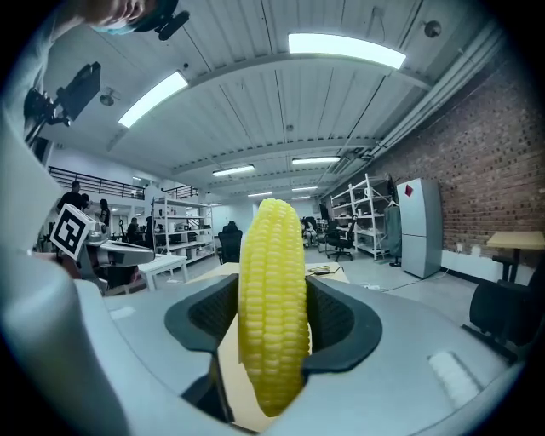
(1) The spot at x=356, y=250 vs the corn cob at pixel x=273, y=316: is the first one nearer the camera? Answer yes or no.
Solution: no
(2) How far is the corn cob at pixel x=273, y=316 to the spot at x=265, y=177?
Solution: approx. 4.73 metres
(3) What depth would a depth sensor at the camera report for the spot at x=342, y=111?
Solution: approx. 1.70 metres
